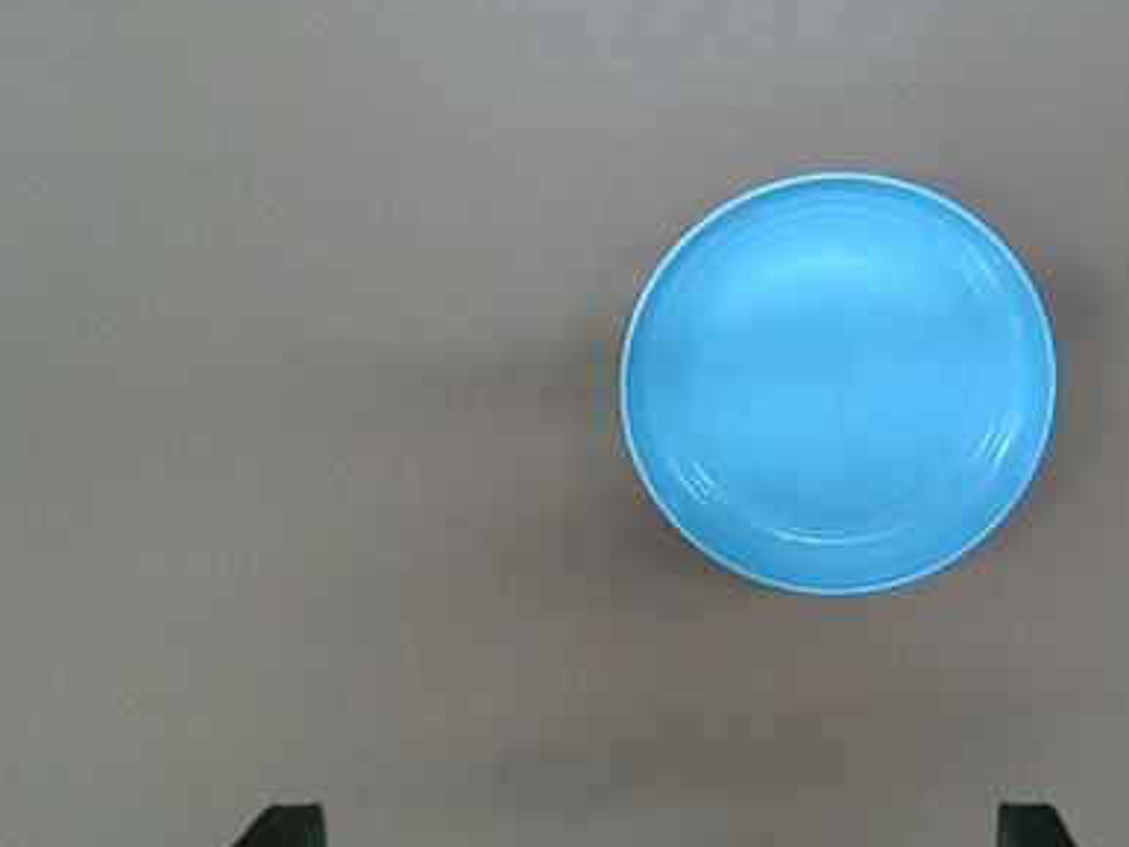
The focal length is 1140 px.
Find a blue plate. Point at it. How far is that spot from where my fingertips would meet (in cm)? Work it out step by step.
Where the fingertips would meet: pixel (665, 829), depth: about 16.4 cm
Blue plate: pixel (834, 388), depth: about 53.6 cm
Forward = object depth - fingertip depth = 53.6 - 16.4 = 37.2 cm
Right of the fingertips: about 5.6 cm
Down from the fingertips: about -6.8 cm
Straight-line distance = sqrt(forward^2 + right^2 + down^2) = sqrt(37.2^2 + 5.6^2 + (-6.8)^2) = 38.2 cm
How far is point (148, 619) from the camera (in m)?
0.572
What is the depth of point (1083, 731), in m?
0.585
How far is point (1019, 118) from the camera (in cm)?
50.8
